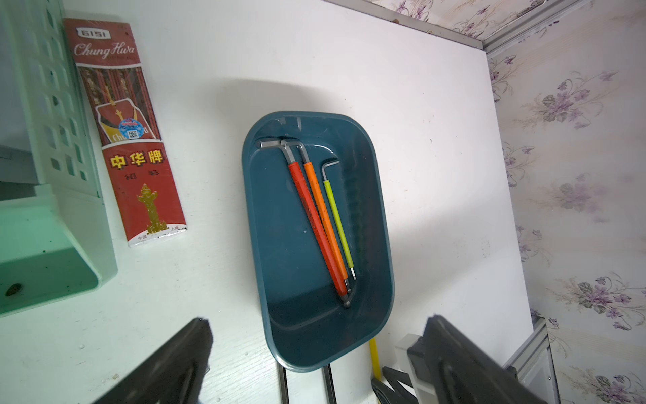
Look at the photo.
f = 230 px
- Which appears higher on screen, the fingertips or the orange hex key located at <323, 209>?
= the orange hex key located at <323, 209>
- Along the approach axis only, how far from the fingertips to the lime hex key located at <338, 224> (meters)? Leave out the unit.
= 0.211
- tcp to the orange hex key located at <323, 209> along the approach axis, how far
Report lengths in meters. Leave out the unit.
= 0.208
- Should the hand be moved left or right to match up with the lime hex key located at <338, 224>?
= right
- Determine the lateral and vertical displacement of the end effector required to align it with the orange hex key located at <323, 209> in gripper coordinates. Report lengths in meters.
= right by 0.007, then down by 0.064
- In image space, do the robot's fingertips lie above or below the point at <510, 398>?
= above
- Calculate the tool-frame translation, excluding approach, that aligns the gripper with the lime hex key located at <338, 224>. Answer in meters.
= right by 0.028, then down by 0.088
